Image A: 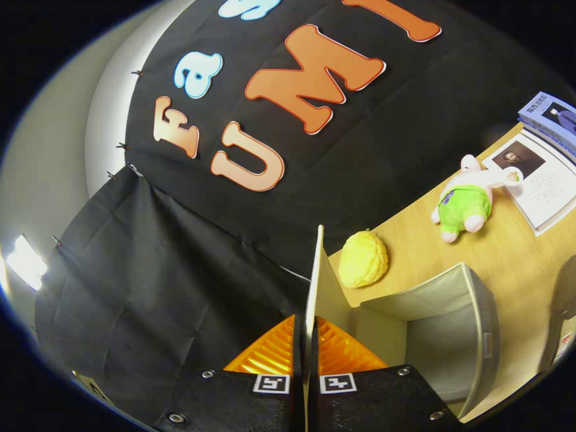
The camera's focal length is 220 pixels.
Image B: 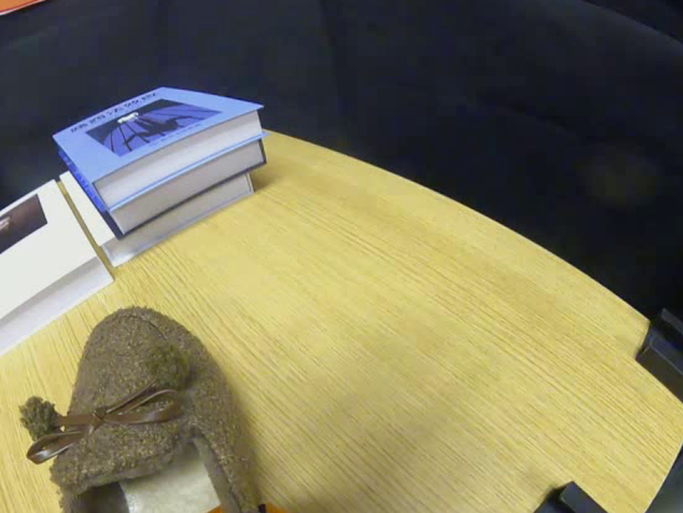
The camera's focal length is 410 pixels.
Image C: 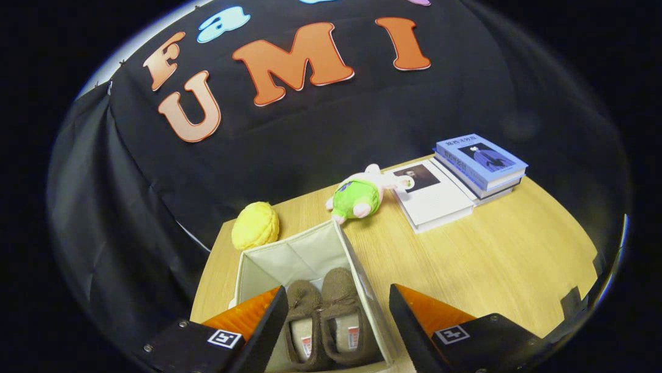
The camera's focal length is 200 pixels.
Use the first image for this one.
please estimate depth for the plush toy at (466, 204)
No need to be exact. ~12 inches.
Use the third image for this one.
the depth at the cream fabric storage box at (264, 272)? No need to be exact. ~14 inches.
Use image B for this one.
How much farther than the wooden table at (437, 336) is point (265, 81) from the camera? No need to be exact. ~19 inches.
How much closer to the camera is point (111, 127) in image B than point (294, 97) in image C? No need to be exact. 10 inches.
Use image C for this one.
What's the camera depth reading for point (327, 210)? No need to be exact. ~25 inches.
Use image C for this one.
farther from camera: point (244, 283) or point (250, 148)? Point (250, 148).
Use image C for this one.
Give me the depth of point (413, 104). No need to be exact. ~26 inches.
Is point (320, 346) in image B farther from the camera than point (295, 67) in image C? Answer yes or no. No.
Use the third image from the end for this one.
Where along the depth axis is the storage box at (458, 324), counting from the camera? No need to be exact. ~10 inches.
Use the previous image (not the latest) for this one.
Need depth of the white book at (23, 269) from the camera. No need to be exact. ~12 inches.
